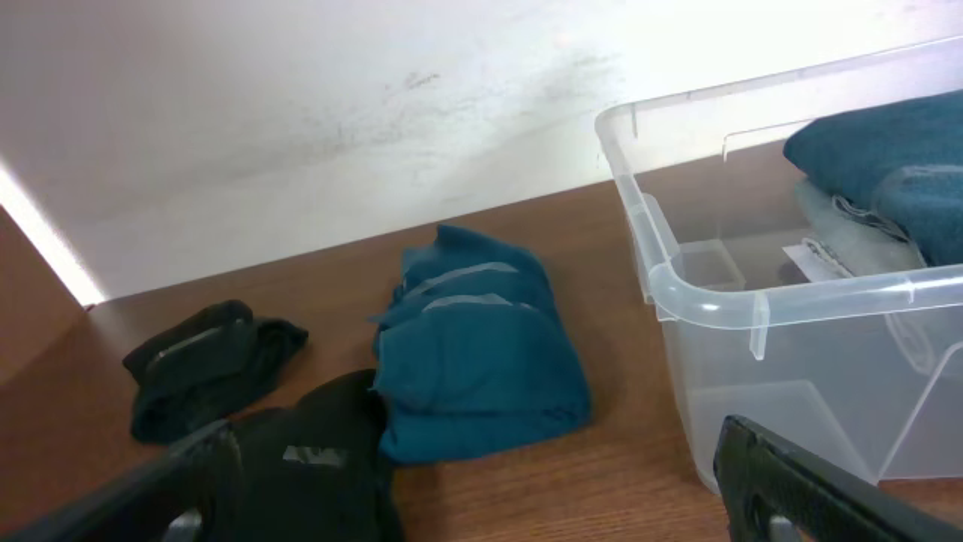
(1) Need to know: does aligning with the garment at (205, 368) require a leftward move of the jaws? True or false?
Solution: true
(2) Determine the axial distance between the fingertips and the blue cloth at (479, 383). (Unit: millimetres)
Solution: approx. 149 millimetres
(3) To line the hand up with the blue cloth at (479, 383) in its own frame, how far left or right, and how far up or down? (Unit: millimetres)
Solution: 2 millimetres left / 105 millimetres down
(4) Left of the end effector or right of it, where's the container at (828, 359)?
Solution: right
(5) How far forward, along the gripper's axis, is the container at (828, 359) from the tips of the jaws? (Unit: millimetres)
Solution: approx. 79 millimetres
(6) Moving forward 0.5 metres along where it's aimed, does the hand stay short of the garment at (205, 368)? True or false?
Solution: false
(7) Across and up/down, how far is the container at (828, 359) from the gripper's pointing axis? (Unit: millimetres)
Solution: 130 millimetres right / 37 millimetres down
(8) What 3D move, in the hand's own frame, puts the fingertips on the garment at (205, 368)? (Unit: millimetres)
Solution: 223 millimetres left / 168 millimetres down / 245 millimetres forward
